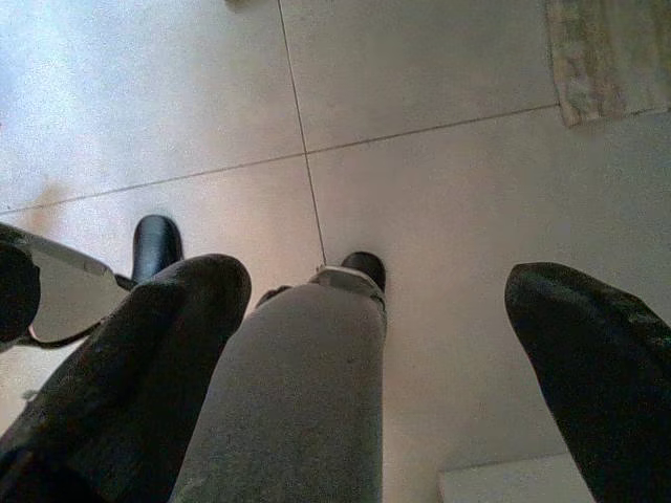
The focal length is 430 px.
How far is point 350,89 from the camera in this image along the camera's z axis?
584 mm

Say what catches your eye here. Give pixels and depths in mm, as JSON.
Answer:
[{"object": "tiled floor", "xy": [440, 63], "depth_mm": 570}]

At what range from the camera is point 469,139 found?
0.576 metres

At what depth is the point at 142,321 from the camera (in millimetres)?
66

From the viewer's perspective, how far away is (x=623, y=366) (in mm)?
65

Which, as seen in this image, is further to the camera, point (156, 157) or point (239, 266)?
point (156, 157)

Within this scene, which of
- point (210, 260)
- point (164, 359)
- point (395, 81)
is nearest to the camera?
point (164, 359)

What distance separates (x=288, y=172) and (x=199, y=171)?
0.428 ft

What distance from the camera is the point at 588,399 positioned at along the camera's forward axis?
7.4cm

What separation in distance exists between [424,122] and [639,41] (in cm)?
29.1

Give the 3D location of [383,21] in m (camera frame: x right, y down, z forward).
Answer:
(0.064, -0.304, 0.571)

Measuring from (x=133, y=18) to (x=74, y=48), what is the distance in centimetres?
9.7

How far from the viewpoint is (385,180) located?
0.591m

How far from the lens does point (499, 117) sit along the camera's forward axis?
57.2cm

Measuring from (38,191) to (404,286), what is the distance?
0.561m

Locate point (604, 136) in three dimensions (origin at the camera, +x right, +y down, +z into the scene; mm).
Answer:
(360, -147, 566)

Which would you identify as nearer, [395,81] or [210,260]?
[210,260]

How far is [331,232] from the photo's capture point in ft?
1.982
